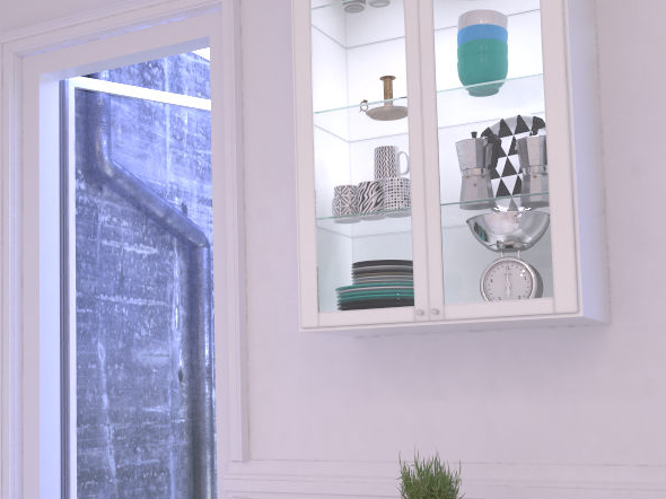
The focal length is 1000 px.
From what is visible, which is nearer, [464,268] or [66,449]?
[464,268]

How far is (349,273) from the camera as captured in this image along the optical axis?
291 centimetres

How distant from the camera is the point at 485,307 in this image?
2.72m

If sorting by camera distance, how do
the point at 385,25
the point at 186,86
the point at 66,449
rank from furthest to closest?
1. the point at 186,86
2. the point at 66,449
3. the point at 385,25

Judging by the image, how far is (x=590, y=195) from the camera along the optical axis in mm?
2835

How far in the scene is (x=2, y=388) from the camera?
154 inches

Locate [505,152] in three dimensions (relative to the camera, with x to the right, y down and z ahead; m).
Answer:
(0.46, -0.26, 2.75)

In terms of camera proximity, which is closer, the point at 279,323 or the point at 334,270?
the point at 334,270

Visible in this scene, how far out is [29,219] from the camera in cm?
405

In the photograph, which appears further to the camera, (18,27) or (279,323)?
(18,27)

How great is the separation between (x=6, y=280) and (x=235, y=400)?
118 centimetres

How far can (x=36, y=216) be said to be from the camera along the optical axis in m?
4.03

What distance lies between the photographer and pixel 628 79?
303 cm

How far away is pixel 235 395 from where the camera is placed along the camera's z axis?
3458mm

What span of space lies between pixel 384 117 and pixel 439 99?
6.7 inches

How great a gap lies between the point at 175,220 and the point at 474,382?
1.92 metres

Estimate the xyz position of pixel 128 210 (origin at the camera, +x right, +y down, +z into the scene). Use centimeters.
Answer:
(-91, -17, 440)

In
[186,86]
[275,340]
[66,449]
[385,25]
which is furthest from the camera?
[186,86]

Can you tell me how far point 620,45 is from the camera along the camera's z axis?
305cm

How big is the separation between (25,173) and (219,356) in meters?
1.22

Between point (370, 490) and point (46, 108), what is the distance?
211cm

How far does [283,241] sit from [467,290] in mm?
906

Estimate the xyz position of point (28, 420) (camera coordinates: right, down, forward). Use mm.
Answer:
(-1224, 687, 3933)
